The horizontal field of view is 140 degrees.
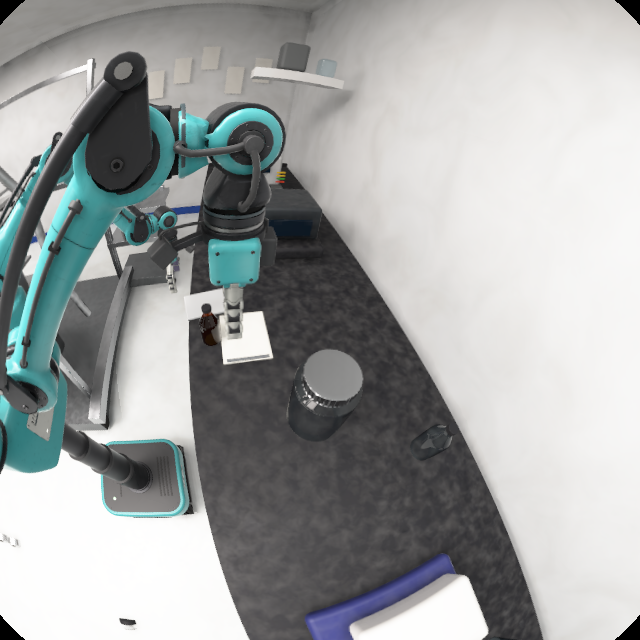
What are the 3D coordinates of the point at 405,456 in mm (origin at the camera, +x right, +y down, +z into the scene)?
(313, 500, 837)

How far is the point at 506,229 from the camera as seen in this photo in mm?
731

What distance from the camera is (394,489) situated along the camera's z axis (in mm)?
745

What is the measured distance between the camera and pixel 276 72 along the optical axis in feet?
3.743

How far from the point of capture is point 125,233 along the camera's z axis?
1.845 ft

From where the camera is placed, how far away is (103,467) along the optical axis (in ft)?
2.297

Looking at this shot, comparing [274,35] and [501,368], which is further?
[274,35]

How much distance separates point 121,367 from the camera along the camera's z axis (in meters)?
1.697

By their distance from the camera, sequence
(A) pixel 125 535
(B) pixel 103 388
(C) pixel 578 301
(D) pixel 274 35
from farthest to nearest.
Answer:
(D) pixel 274 35
(B) pixel 103 388
(A) pixel 125 535
(C) pixel 578 301

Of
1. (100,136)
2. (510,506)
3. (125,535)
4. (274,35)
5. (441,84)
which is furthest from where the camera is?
(274,35)

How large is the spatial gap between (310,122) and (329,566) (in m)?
3.341

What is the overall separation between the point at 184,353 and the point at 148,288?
0.991 m

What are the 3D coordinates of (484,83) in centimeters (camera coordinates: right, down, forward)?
(65.1, -93.6, 58.4)

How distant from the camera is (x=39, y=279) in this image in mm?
132

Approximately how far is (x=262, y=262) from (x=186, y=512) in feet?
5.306

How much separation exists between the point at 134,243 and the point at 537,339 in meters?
1.296

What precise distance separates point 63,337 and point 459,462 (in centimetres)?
298.0

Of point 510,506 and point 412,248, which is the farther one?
point 412,248

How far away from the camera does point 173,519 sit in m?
1.103

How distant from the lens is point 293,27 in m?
1.844

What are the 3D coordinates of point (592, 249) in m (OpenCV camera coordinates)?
(0.785, -0.203, 0.441)

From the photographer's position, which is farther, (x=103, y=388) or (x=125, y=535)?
(x=103, y=388)

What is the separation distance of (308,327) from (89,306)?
7.483ft
